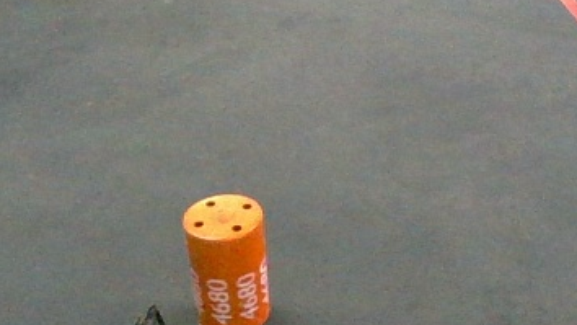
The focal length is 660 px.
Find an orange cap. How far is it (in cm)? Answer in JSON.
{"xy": [225, 237], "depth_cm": 36.0}
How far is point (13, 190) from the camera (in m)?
0.546
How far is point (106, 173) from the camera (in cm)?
57.4
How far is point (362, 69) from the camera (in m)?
0.813
